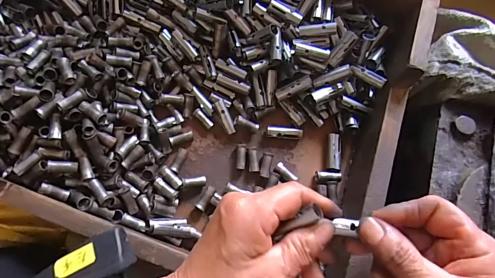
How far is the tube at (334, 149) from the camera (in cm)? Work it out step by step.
Edges: (334, 132), (333, 170)
True size ≈ 3.8 cm
Apparent size = √((334 - 333)² + (170 - 132)²) = 38 px
Focal length ≈ 330 px
Distance from the camera = focal length × true size / apparent size = 330 × 3.8 / 38 = 33.0 cm
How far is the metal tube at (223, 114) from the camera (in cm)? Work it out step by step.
Edges: (217, 99), (232, 134)
True size ≈ 3.9 cm
Apparent size = √((232 - 217)² + (134 - 99)²) = 38 px
Distance from the camera = focal length × true size / apparent size = 330 × 3.9 / 38 = 33.9 cm
